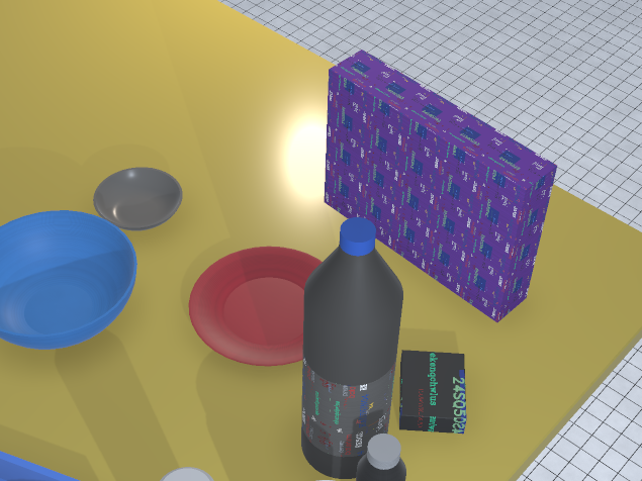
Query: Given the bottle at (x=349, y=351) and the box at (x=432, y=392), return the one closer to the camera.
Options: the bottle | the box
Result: the bottle
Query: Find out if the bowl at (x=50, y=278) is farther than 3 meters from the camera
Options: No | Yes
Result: No
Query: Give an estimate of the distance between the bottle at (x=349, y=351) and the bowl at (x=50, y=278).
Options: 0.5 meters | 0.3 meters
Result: 0.5 meters
